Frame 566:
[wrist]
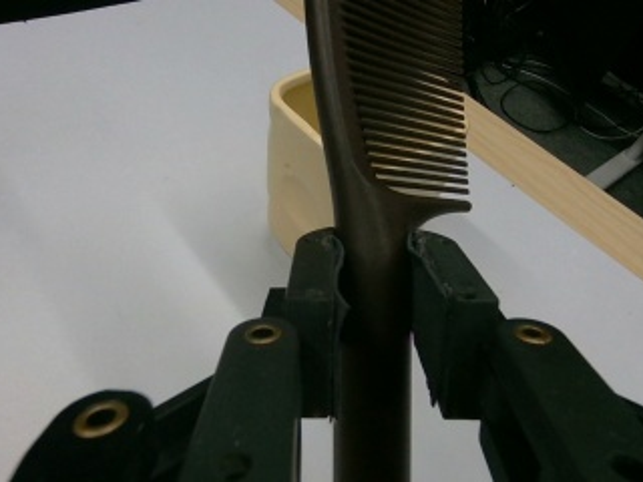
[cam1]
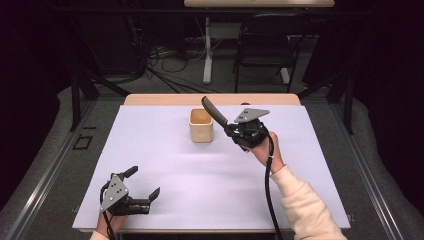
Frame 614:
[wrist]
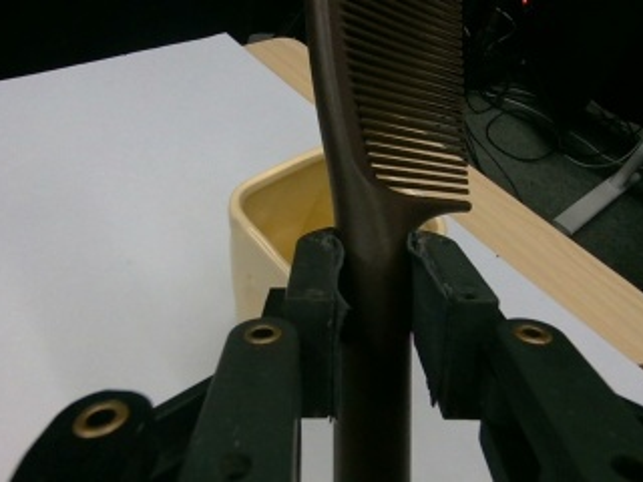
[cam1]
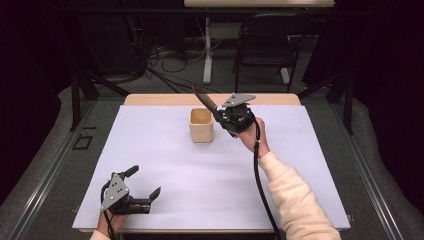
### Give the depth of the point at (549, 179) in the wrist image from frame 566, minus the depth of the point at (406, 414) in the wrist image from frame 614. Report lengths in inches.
11.8

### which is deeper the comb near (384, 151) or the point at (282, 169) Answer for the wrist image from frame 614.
point at (282, 169)

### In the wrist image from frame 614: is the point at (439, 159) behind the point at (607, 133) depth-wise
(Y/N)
N.

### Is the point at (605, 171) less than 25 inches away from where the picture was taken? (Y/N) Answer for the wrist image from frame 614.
N.

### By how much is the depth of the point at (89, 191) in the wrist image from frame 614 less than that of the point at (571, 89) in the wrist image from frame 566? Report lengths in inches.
48.7

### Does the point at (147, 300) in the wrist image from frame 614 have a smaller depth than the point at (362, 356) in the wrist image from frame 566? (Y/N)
N.

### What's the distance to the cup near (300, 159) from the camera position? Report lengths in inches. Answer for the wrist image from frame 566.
8.3

